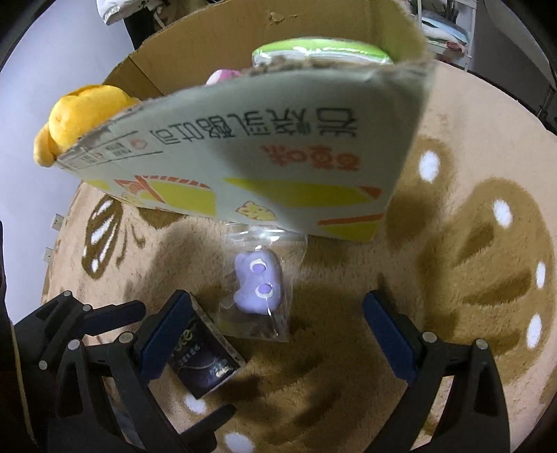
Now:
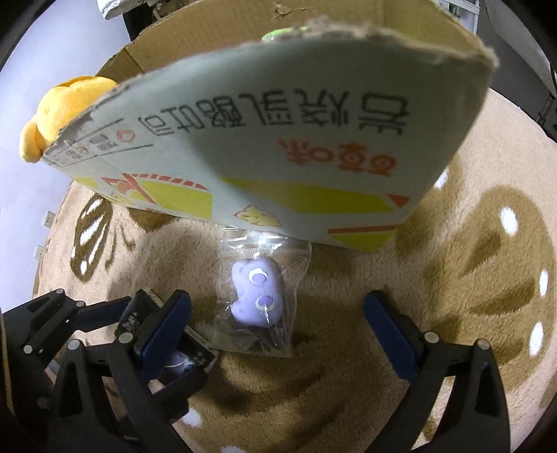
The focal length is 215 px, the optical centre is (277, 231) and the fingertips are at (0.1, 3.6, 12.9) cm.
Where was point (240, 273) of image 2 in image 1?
[242, 264]
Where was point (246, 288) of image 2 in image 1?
[247, 277]
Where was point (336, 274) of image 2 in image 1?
[330, 263]
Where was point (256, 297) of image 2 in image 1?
[256, 285]
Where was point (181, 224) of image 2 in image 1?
[188, 221]
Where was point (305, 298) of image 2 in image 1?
[300, 286]
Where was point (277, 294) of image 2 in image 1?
[276, 283]
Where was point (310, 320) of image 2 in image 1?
[306, 307]
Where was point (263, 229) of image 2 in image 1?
[262, 223]
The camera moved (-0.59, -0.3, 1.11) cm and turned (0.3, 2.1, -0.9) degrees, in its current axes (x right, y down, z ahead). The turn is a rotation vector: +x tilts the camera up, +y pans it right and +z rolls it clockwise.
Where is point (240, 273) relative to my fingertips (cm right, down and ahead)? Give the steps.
In image 1: (242, 264)
Lens distortion: small
Corrected for the turn = (242, 264) rotated by (-0.3, -2.1, 0.9) degrees = (233, 265)
Shift in y = 265 - 273 = -8 px, too small to triangulate
Depth by eye ≈ 12.0 cm
Right of the camera = (x - centre x) * depth / focal length = (240 - 277) * 12.0 / 215 = -2.1 cm
Down from the camera = (y - centre y) * depth / focal length = (273 - 231) * 12.0 / 215 = 2.3 cm
From the fingertips = (right, down, depth) - fingertips = (-2.1, 2.3, 12.0) - (0.1, 3.6, 12.9) = (-2.2, -1.3, -0.9) cm
Is that point where the fingertips would close? maybe
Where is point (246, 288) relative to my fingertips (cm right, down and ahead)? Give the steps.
In image 1: (247, 277)
Lens distortion: small
Corrected for the turn = (247, 277) rotated by (-0.3, -2.1, 0.9) degrees = (238, 278)
Shift in y = 278 - 288 = -10 px
Pixels from centre = 278 - 231 = 47 px
Depth = (focal length * move down - pixels from centre * move ahead) / shift = (215 * (-0.3) - 47 * 1.11) / (-10) = (-64.5 - 52.17) / (-10) = -116.67 / (-10) = 11.7 cm
Right of the camera = (x - centre x) * depth / focal length = (246 - 277) * 11.7 / 215 = -1.7 cm
Down from the camera = (y - centre y) * depth / focal length = (288 - 231) * 11.7 / 215 = 3.1 cm
From the fingertips = (right, down, depth) - fingertips = (-1.7, 3.1, 11.7) - (0.1, 3.6, 12.9) = (-1.8, -0.5, -1.2) cm
Is that point where the fingertips would close? yes
